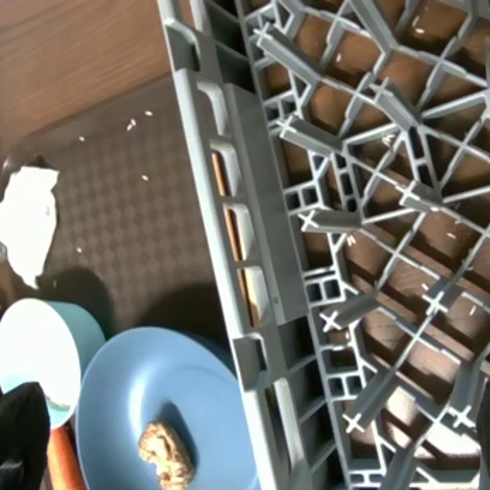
[request] If x were measured rightward from the left edge, which of the large blue plate @ column 156, row 379 and the image centre would have the higher x, the centre or the object? Return JSON.
[reply] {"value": "the centre"}
[request] Which side of the light blue cup @ column 50, row 338 is its near side to the gripper, right or left, as the camera sees it? Return JSON.
[reply] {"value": "right"}
[request] Would you need to add to the light blue cup @ column 50, row 338's x-coordinate to reach the centre's x? Return JSON.
[reply] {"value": "yes"}
